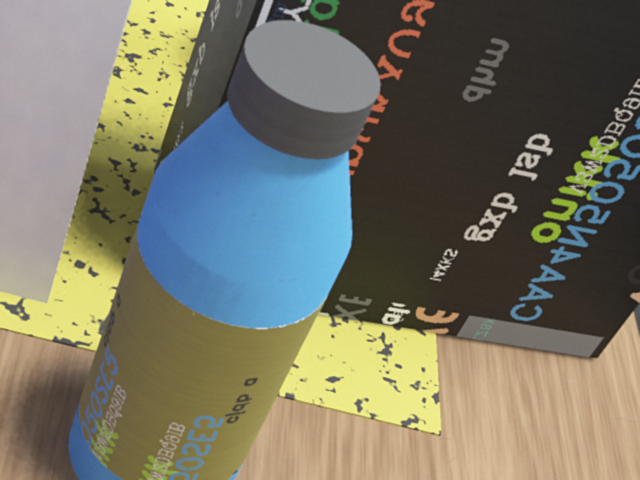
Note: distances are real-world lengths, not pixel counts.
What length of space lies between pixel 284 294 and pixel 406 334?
0.149 meters

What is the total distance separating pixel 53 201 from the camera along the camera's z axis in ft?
1.120

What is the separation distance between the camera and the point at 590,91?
346mm

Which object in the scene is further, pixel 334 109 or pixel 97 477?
pixel 97 477

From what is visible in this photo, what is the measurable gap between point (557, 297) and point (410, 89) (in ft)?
0.353

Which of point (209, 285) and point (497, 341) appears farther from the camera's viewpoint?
point (497, 341)

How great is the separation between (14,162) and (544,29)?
0.488ft

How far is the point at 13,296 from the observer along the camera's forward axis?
0.367 meters

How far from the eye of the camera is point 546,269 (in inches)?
15.70

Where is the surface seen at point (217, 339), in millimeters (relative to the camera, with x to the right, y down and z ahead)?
(-23, 23, 277)

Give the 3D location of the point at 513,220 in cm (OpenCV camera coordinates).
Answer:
(6.1, -0.6, 38.1)

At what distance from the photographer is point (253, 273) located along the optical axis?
0.264m

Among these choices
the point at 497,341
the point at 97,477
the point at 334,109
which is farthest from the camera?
the point at 497,341

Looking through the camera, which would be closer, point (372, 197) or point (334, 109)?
point (334, 109)

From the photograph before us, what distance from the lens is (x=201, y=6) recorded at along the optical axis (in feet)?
1.672

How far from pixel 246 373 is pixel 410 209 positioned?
105 mm

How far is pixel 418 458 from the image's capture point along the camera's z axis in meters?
0.377

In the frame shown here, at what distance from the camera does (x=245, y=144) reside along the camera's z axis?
0.256m

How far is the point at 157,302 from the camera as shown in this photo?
278 millimetres

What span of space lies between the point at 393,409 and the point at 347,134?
0.508ft

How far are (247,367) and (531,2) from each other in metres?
0.124

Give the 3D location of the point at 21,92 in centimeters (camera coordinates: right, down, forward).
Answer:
(-7.8, -3.8, 31.6)

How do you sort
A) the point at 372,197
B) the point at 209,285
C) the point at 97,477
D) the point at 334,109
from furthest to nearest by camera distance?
the point at 372,197
the point at 97,477
the point at 209,285
the point at 334,109
